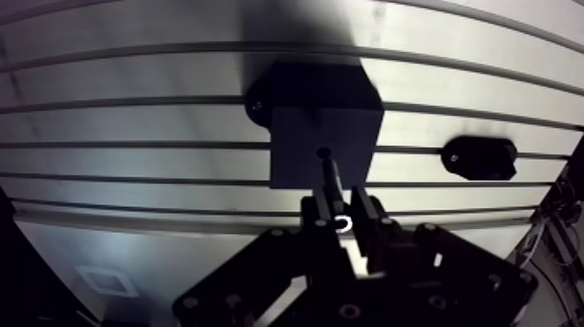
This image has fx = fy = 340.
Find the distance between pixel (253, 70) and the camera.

approx. 0.264 metres

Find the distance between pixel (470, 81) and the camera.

approx. 0.266 metres

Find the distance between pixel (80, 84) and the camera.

approx. 0.262 metres

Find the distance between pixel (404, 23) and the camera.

approx. 0.234 metres

